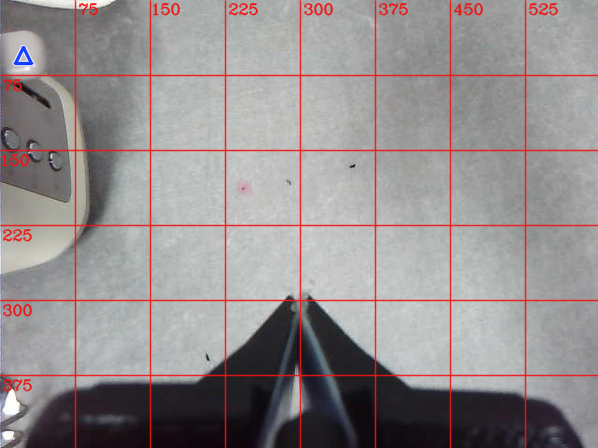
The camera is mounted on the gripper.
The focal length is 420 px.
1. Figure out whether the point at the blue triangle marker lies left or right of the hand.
Left.
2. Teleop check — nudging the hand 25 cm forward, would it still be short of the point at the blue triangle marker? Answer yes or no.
No.
